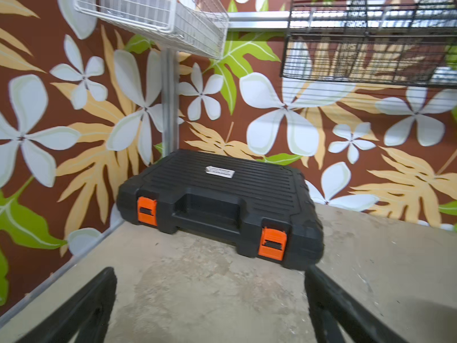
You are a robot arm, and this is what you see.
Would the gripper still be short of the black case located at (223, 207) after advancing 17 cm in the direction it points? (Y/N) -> Y
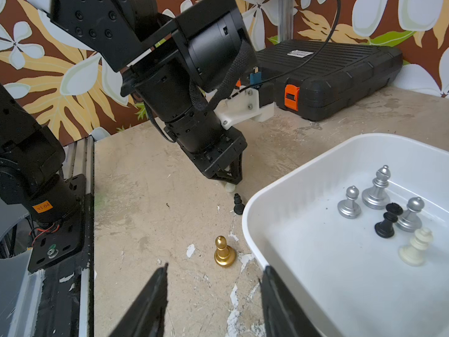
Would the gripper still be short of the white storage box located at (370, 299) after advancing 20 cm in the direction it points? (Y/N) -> N
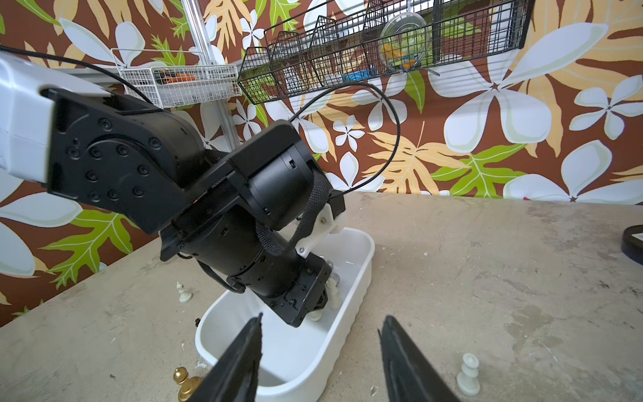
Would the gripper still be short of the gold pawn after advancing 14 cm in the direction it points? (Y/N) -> N
